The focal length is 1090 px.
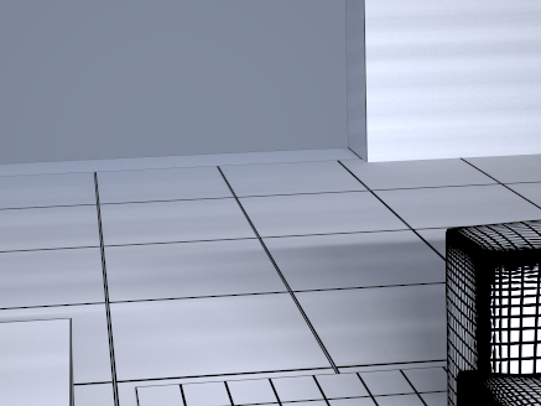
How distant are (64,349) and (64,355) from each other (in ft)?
0.10

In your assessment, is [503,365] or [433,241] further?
[433,241]

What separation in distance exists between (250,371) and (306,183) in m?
2.06

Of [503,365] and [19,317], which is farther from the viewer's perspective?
[19,317]

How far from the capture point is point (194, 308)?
3.60 meters

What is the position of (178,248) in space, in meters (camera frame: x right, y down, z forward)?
(-0.34, 0.17, 4.20)

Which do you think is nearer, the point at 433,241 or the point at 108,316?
the point at 108,316

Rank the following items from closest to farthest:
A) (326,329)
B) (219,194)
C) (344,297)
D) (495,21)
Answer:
1. (326,329)
2. (344,297)
3. (219,194)
4. (495,21)

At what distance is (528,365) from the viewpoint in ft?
7.87

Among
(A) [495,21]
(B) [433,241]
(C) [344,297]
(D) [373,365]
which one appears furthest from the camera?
(A) [495,21]

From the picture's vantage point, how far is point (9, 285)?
12.5 feet

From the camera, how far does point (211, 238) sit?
4.32 metres

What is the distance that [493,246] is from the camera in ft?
7.79

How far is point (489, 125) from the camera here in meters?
5.58

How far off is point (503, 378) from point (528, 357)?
75mm

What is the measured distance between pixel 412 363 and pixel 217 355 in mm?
542

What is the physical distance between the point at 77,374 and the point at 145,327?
0.37 m

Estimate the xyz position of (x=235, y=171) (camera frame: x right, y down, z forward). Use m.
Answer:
(-0.17, -0.15, 5.35)

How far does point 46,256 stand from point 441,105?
229cm

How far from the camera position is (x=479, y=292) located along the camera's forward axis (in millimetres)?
2358

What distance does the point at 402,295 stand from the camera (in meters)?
3.72

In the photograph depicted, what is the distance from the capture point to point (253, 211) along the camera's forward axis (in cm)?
468

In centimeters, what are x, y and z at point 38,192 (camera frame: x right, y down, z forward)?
(-105, -4, 499)
